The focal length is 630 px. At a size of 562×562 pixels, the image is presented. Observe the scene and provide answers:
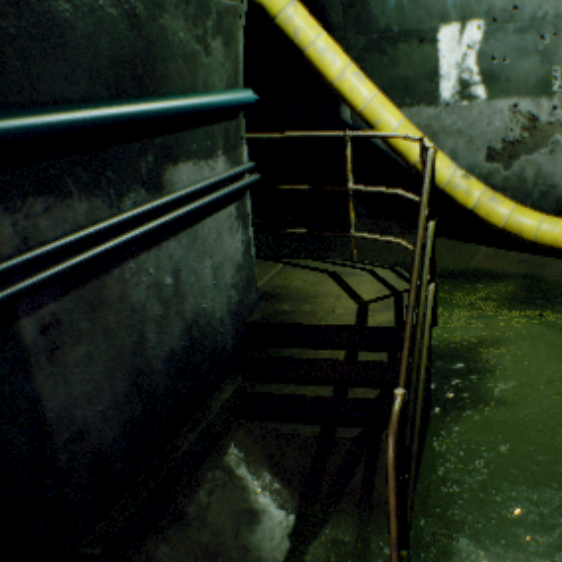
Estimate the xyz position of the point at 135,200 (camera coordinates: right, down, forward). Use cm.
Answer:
(-74, -41, 347)

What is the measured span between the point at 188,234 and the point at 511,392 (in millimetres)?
3228

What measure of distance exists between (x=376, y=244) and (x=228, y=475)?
5879 millimetres

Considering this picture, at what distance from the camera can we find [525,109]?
8.02 metres

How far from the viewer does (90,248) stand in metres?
2.92

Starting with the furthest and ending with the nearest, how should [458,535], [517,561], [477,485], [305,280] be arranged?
[305,280]
[477,485]
[458,535]
[517,561]

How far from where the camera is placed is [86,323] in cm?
309

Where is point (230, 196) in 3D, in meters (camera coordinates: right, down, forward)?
(-0.34, -0.59, 4.64)

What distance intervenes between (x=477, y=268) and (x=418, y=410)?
482 centimetres

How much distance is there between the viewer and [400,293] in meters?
5.25

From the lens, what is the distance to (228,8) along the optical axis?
4.33 metres

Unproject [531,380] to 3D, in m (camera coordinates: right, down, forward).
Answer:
(2.33, 0.93, 5.59)

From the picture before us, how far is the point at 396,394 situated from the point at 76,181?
1807mm

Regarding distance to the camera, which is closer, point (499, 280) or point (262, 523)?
point (262, 523)

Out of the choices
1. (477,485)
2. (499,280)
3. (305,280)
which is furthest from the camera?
(499,280)

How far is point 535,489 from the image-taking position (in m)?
4.11

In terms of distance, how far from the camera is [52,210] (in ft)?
9.36

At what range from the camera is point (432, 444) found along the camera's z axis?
15.0 ft

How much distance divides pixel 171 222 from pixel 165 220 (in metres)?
0.07

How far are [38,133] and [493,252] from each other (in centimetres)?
701

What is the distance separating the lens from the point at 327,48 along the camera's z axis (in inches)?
309

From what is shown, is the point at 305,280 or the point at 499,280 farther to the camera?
the point at 499,280
